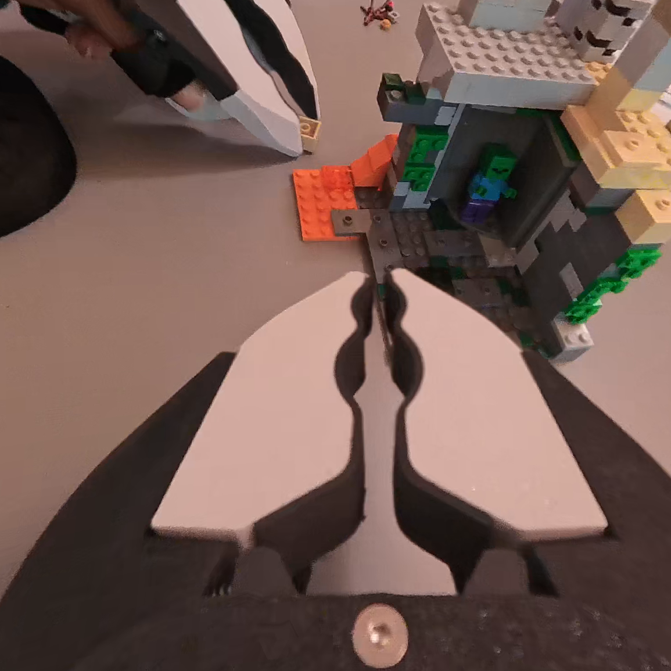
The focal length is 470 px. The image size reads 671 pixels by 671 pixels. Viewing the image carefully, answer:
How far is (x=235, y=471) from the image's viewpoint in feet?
0.24

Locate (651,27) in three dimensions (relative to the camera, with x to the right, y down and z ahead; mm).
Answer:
(113, -110, 149)

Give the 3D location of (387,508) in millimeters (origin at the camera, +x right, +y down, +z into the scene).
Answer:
(22, 66, 186)

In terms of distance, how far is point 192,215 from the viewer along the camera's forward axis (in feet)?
0.78

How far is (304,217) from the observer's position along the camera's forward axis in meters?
0.24

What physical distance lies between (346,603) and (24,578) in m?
0.04

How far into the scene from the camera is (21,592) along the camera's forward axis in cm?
6.3

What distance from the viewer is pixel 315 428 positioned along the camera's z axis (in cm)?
8.0

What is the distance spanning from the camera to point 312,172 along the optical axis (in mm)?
256

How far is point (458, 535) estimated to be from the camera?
69 millimetres

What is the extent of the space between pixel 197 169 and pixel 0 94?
0.301 ft

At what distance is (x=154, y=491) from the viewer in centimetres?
7.3

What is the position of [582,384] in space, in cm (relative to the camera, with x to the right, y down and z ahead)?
(12.4, 2.4, 22.2)

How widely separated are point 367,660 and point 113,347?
0.590ft

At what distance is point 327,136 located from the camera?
0.915ft
